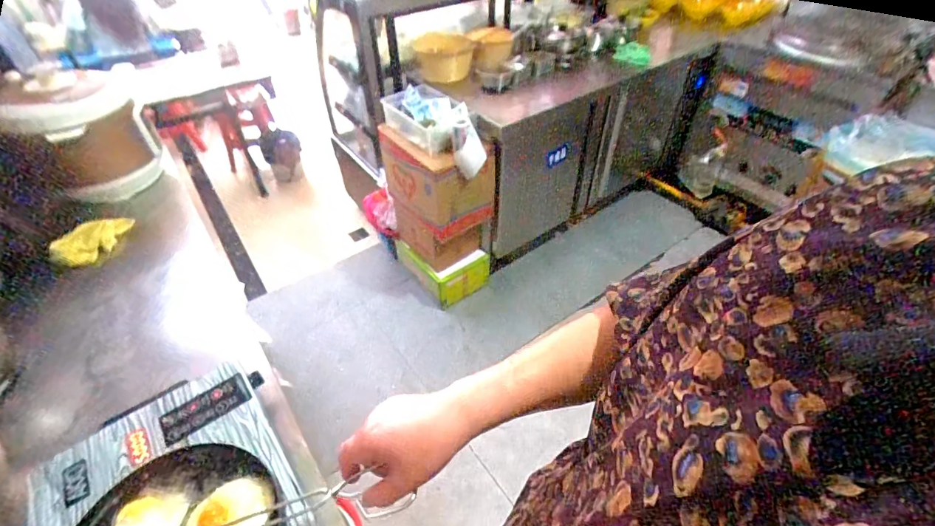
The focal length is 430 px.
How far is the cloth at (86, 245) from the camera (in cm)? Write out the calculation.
Edge pixels: (57, 264), (131, 218)
Real size ≈ 19.7 cm
Size in pixels = √((131 - 57)² + (264 - 218)²) = 87 px
Distance = focal length · real size / size in pixels = 430 · 19.7 / 87 = 97.4 cm
